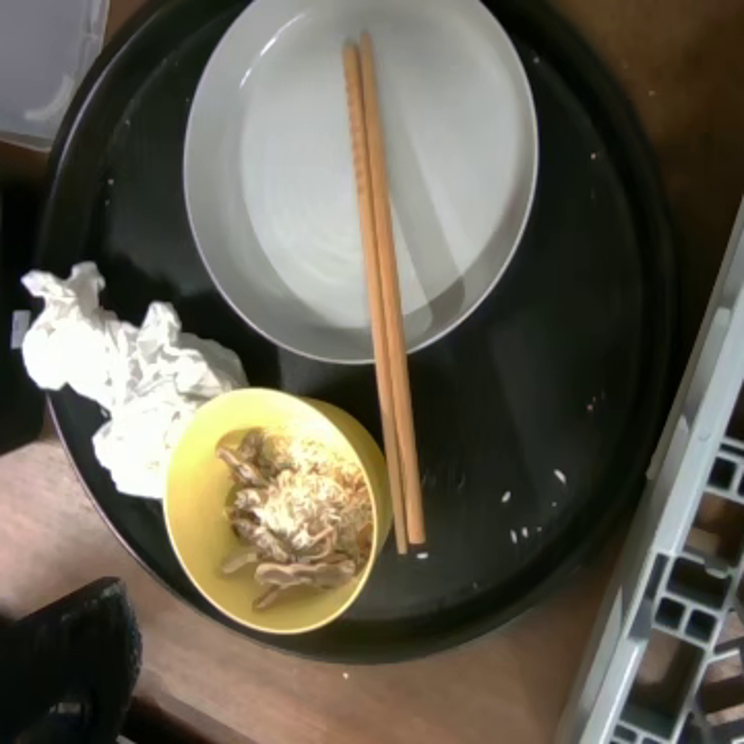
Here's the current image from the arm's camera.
If this photo were flipped top-to-bottom, on which side of centre would the yellow bowl at (x=244, y=410) be: left or right?
=> Left.
Assuming grippers parked at each side edge of the image and the closer one picks things up, will the left gripper pick up the yellow bowl at (x=244, y=410)?
=> Yes.
